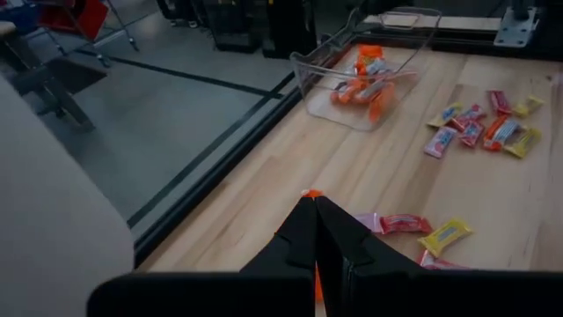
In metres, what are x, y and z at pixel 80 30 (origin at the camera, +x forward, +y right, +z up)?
(2.857, -2.058, 1.323)

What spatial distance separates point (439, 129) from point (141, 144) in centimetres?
202.1

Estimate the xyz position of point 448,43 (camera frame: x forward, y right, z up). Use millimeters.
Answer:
(586, 343, 244)

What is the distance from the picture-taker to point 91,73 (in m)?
3.111

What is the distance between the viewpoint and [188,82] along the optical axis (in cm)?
258.9

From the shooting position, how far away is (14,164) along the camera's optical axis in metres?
0.108

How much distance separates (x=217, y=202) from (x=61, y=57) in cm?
447.9

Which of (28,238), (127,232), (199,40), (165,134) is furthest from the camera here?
(199,40)

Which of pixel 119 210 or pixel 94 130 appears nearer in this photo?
pixel 119 210

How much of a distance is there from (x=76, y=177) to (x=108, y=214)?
0.030 metres

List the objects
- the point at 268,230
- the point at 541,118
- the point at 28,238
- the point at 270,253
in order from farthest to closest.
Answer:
the point at 541,118 → the point at 268,230 → the point at 28,238 → the point at 270,253

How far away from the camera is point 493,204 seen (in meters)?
0.333

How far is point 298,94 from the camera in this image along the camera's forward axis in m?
0.553

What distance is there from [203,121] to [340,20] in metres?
1.759

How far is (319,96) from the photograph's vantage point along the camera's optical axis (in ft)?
1.818

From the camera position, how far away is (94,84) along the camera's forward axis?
114.85 inches

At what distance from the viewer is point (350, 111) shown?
19.80 inches

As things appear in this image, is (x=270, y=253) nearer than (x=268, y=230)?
Yes

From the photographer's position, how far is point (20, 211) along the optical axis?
108 mm

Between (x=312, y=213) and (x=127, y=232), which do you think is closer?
(x=312, y=213)

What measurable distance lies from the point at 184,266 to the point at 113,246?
0.212m

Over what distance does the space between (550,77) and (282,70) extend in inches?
82.55

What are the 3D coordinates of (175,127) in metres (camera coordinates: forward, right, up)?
(2.097, -0.795, 0.248)
